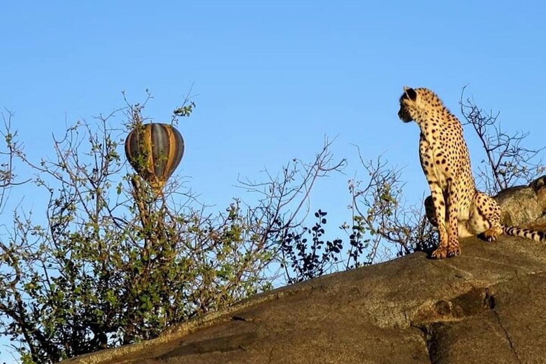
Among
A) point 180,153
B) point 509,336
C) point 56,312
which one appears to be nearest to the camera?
point 509,336

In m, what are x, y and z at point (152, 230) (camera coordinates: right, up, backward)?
(-1.85, -0.74, -14.11)

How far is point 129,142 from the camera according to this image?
15734 millimetres

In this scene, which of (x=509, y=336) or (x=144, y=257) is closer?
(x=509, y=336)

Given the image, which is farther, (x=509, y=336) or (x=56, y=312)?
(x=56, y=312)

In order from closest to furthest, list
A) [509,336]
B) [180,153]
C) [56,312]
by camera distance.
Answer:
[509,336], [56,312], [180,153]

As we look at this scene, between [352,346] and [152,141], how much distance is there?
872cm

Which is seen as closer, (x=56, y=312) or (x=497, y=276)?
(x=497, y=276)

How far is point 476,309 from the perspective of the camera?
918 centimetres

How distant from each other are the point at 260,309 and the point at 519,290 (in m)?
2.69

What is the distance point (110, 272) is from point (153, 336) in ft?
4.33

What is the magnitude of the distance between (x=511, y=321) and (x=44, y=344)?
7895 mm

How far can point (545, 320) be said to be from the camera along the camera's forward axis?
343 inches

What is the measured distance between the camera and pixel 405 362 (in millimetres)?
8375

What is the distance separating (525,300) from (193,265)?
20.4 ft

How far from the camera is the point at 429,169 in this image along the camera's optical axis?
36.2 ft

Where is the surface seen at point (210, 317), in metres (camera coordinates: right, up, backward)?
(-0.69, -1.49, -10.10)

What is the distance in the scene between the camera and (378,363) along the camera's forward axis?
838cm

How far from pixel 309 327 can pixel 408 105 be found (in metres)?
3.54

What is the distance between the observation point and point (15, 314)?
14258 millimetres

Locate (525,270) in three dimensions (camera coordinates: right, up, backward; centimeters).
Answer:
(267, -93, -968)

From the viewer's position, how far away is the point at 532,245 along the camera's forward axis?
10453 millimetres

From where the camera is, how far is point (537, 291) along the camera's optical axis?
361 inches
